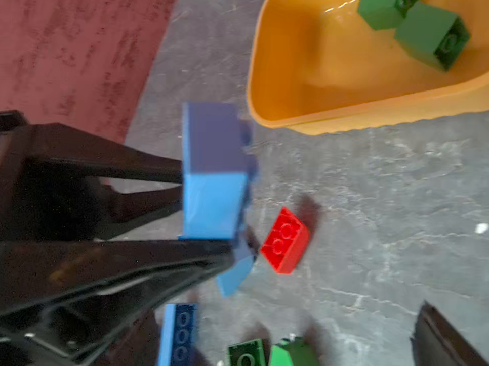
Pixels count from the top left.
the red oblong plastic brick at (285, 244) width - 3.8 cm
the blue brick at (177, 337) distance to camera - 37.9 cm
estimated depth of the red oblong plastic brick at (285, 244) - 31.8 cm
